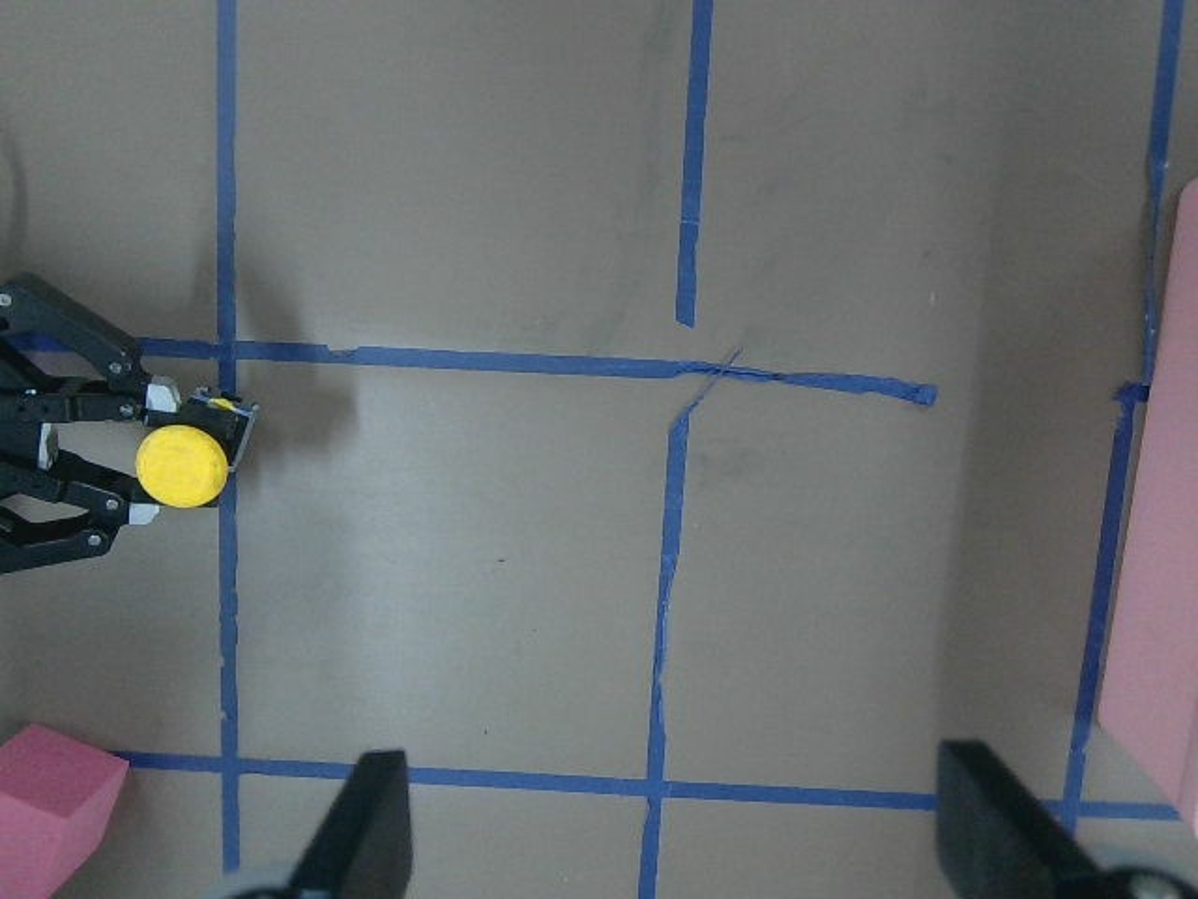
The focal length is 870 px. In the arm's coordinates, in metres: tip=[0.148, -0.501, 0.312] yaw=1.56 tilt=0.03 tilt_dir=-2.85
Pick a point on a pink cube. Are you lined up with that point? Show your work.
Pink cube: at (60, 785)
Where the gripper would land: (635, 515)
Offset right in the image ≈ -0.311 m
Offset up in the image ≈ -0.136 m
Image right, in the arm's axes = (cos(yaw), sin(yaw)) = (cos(1.56), sin(1.56)) = (0.011, 1.000)
Image up, in the arm's axes = (-sin(yaw), cos(yaw)) = (-1.000, 0.011)
Move = offset right * image right + offset up * image up = -0.311 * (0.011, 1.000) + (-0.136) * (-1.000, 0.011) = (0.133, -0.312) m
New position = tip + move = (0.148, -0.501) + (0.133, -0.312) = (0.281, -0.813) m
Length of the move = sqrt(0.133^2 + (-0.312)^2) = 0.339 m
Lined up (within 0.02 m)? 0.339 >= 0.02, so no
